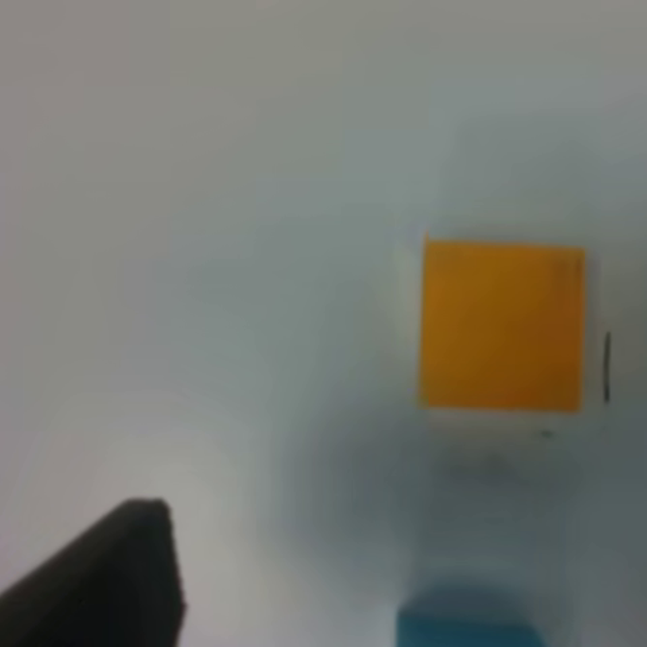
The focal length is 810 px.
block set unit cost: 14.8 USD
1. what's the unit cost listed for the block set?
14.8 USD
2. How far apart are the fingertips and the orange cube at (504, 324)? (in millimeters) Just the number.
80
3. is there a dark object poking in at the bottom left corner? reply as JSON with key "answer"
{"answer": "yes"}
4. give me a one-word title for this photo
Blocks
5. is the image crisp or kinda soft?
soft, a bit blurry
